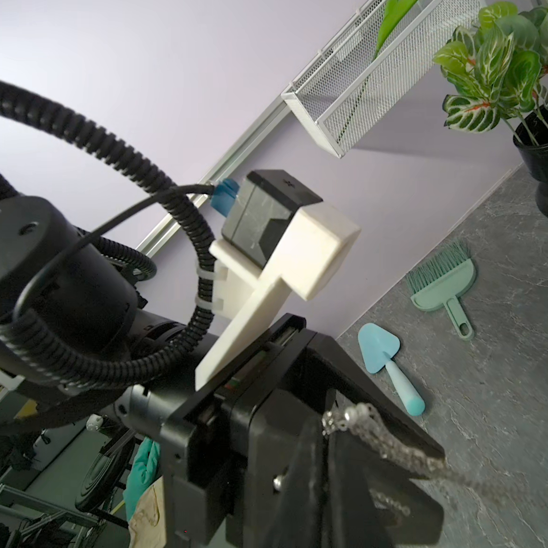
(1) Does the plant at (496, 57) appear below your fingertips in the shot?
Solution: no
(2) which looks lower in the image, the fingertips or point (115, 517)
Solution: point (115, 517)
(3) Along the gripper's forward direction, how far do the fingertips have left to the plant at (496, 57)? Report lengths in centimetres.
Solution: 30.2
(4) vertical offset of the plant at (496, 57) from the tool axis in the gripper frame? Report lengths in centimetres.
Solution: 11.2 up
